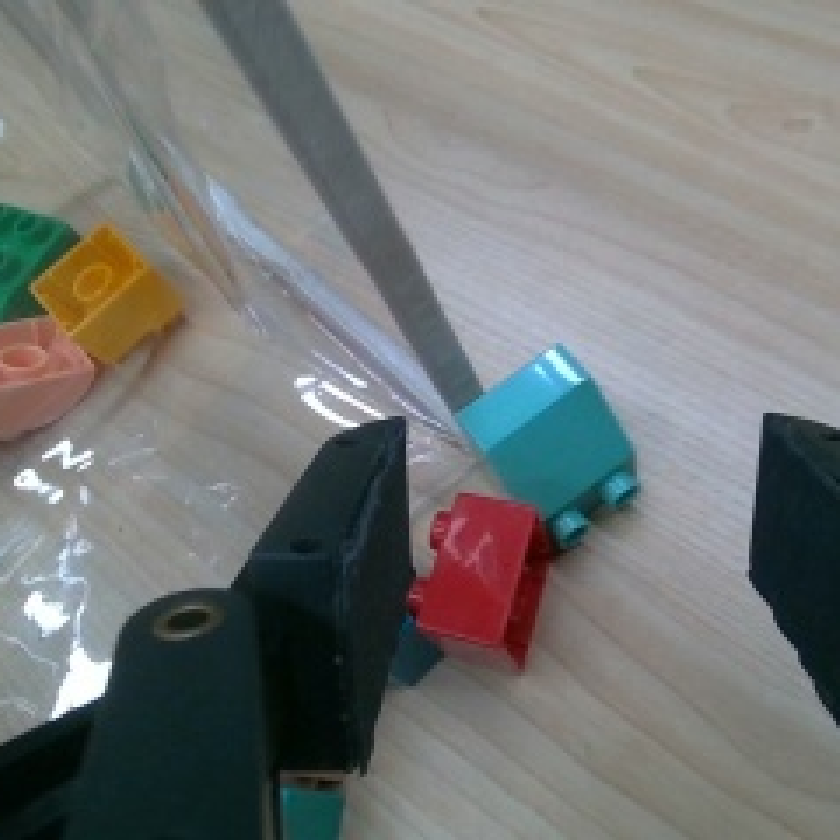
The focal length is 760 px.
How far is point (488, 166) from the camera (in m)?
0.26
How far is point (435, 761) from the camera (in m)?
0.17
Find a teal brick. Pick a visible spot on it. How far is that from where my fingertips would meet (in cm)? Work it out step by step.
Where the fingertips would meet: pixel (580, 465), depth ≈ 11.2 cm
Teal brick: pixel (544, 428), depth ≈ 17.7 cm
Ahead = object depth − fingertip depth = 17.7 − 11.2 = 6.5 cm
Right of the fingertips ≈ -0.3 cm
Down from the fingertips ≈ -0.5 cm
Total distance = √(ahead² + right² + down²) = √(6.5² + (-0.3)² + (-0.5)²) = 6.5 cm
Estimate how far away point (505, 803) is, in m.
0.17
